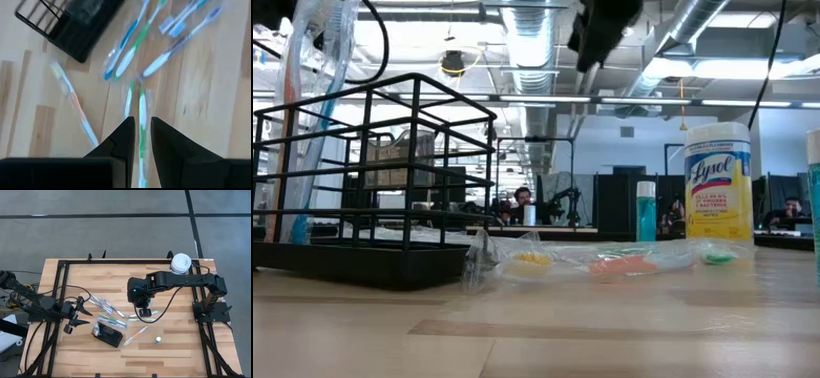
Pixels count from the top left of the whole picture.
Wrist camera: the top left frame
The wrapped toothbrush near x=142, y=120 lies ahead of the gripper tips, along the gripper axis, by 16.6cm.
